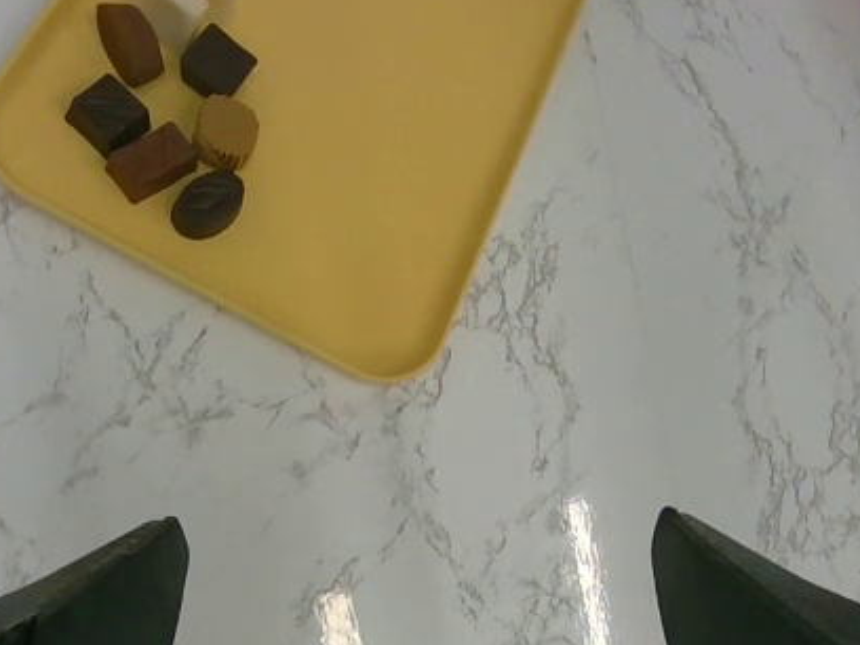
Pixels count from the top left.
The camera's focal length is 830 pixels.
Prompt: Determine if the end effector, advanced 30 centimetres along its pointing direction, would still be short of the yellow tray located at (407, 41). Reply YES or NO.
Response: YES

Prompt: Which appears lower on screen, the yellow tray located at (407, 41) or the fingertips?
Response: the fingertips

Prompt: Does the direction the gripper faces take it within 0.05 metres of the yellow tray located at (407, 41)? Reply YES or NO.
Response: NO

